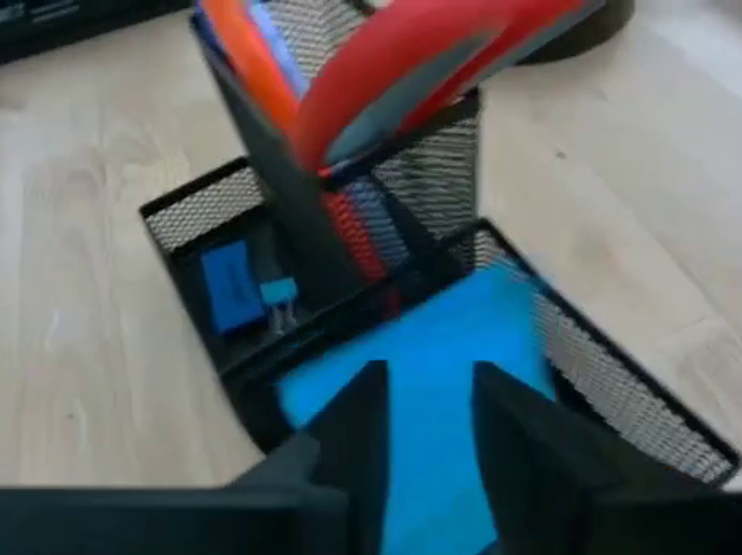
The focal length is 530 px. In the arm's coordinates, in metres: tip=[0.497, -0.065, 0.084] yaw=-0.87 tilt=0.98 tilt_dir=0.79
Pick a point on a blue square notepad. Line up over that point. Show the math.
Blue square notepad: at (414, 386)
Going straight down, the gripper lands at: (438, 461)
Gap right in the picture ≈ -0.005 m
Gap up in the picture ≈ 0.022 m
Picture right, in the arm's axes = (cos(yaw), sin(yaw)) = (cos(-0.87), sin(-0.87)) = (0.645, -0.764)
Picture up, in the arm's axes = (-sin(yaw), cos(yaw)) = (0.764, 0.645)
Move = gap right × picture right + gap up × picture up = -0.005 × (0.645, -0.764) + 0.022 × (0.764, 0.645) = (0.014, 0.018) m
New position = tip + move = (0.497, -0.065) + (0.014, 0.018) = (0.511, -0.047) m
Length of the move = √(0.014² + 0.018²) = 0.023 m
Lined up already (within 0.02 m)? 0.023 ≥ 0.02, so no
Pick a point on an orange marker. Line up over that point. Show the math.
Orange marker: at (243, 37)
Going straight down, the gripper lands at: (438, 461)
Gap right in the picture ≈ -0.047 m
Gap up in the picture ≈ 0.101 m
Picture right, in the arm's axes = (cos(yaw), sin(yaw)) = (cos(-0.87), sin(-0.87)) = (0.645, -0.764)
Picture up, in the arm's axes = (-sin(yaw), cos(yaw)) = (0.764, 0.645)
Move = gap right × picture right + gap up × picture up = -0.047 × (0.645, -0.764) + 0.101 × (0.764, 0.645) = (0.047, 0.101) m
New position = tip + move = (0.497, -0.065) + (0.047, 0.101) = (0.544, 0.036) m
Length of the move = √(0.047² + 0.101²) = 0.111 m
Lined up already (within 0.02 m)? 0.111 ≥ 0.02, so no
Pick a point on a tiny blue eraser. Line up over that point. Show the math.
Tiny blue eraser: at (229, 285)
Going straight down, the gripper lands at: (438, 461)
Gap right in the picture ≈ -0.087 m
Gap up in the picture ≈ 0.089 m
Picture right, in the arm's axes = (cos(yaw), sin(yaw)) = (cos(-0.87), sin(-0.87)) = (0.645, -0.764)
Picture up, in the arm's axes = (-sin(yaw), cos(yaw)) = (0.764, 0.645)
Move = gap right × picture right + gap up × picture up = -0.087 × (0.645, -0.764) + 0.089 × (0.764, 0.645) = (0.012, 0.124) m
New position = tip + move = (0.497, -0.065) + (0.012, 0.124) = (0.509, 0.059) m
Length of the move = √(0.012² + 0.124²) = 0.125 m
Lined up already (within 0.02 m)? 0.125 ≥ 0.02, so no
